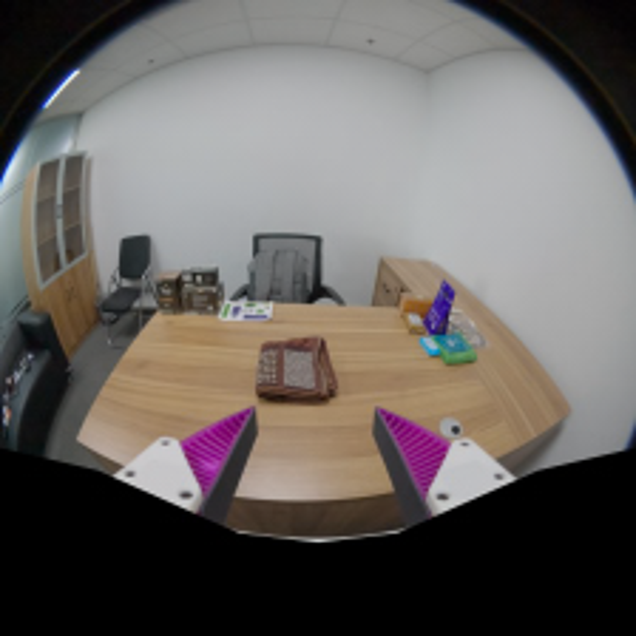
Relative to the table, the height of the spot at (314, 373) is four centimetres.
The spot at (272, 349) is five centimetres above the table.
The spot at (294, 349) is five centimetres above the table.
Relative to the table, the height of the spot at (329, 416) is zero centimetres.
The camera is forty-six centimetres above the table.
